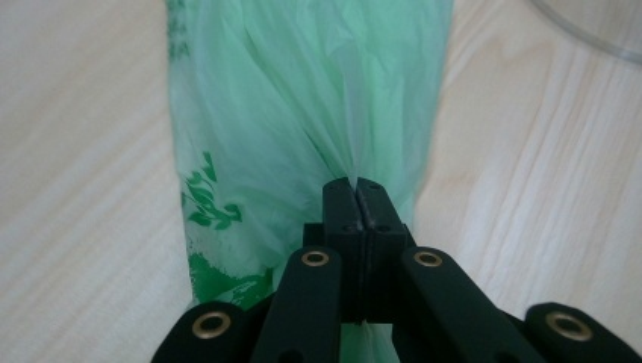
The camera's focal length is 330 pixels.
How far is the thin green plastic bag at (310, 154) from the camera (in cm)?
12.1
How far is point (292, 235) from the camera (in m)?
0.109
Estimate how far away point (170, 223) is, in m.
0.123
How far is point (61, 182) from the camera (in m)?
0.134
